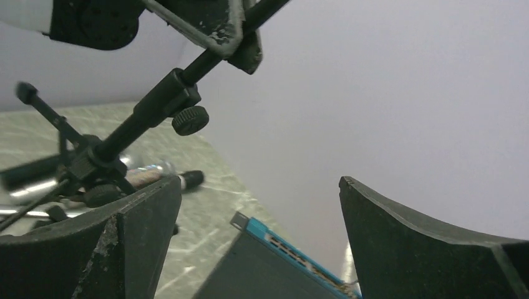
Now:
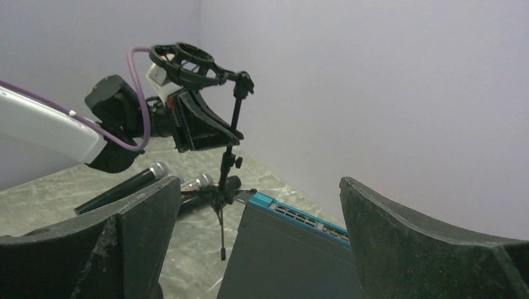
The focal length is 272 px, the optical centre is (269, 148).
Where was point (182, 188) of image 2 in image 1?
[140, 173]
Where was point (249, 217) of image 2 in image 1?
[243, 245]
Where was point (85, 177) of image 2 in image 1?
[15, 131]
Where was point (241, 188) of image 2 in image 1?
[202, 184]
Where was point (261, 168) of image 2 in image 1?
[225, 167]
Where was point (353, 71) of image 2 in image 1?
[350, 105]
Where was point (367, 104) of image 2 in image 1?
[354, 139]
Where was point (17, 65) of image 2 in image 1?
out of view
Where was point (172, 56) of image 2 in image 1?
moved
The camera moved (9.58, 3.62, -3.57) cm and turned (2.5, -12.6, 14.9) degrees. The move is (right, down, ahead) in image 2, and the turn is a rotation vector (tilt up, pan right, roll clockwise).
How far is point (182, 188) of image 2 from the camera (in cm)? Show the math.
Same point in image 1: (140, 173)
Lens distortion: small
Corrected for the turn = (140, 173) rotated by (-2.5, 12.6, -14.9) degrees = (217, 206)
Shift in x = 217 - 182 = 35 px
Pixels from centre = 217 - 269 = -52 px
Depth = (focal length * move right - pixels from centre * move ahead) / shift = (272 * 9.58 - (-52) * (-3.57)) / 35 = (2605.76 - 185.64) / 35 = 2420.12 / 35 = 69.1 cm
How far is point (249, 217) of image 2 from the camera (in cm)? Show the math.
Same point in image 1: (243, 245)
Lens distortion: small
Corrected for the turn = (243, 245) rotated by (-2.5, 12.6, -14.9) degrees = (331, 256)
Shift in x = 331 - 249 = 82 px
Pixels from centre = 331 - 269 = 62 px
Depth = (focal length * move right - pixels from centre * move ahead) / shift = (272 * 9.58 - 62 * (-3.57)) / 82 = (2605.76 - (-221.34)) / 82 = 2827.1 / 82 = 34.5 cm
